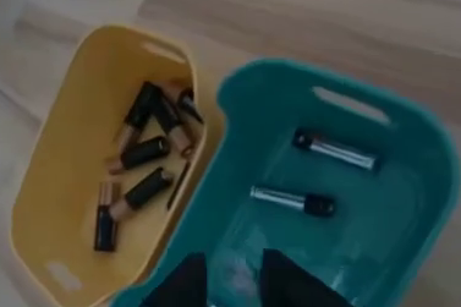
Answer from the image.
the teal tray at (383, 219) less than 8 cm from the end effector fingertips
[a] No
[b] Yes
a
